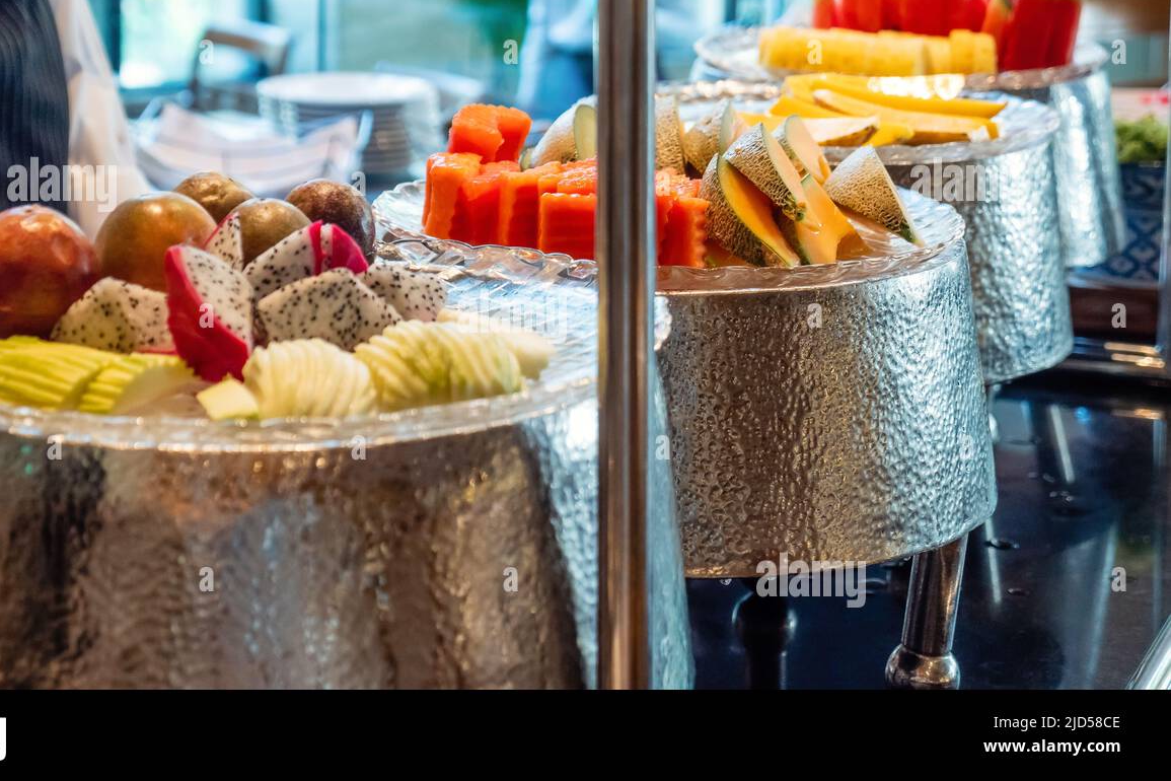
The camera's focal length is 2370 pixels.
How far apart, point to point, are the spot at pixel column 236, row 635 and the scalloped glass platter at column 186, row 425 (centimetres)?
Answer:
Somewhere around 10.3 centimetres.
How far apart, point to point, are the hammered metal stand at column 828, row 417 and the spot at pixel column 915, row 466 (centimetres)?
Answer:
Somewhere around 7.3 centimetres.
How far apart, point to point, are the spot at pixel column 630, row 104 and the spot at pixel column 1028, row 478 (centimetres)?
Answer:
Somewhere around 131.5 centimetres.
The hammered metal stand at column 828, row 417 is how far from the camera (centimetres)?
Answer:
Depth: 147.9 centimetres.
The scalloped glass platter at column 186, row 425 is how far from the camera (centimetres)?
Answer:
Somewhere near 113.2 centimetres.
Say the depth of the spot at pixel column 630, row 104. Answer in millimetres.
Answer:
Looks like 985 millimetres.
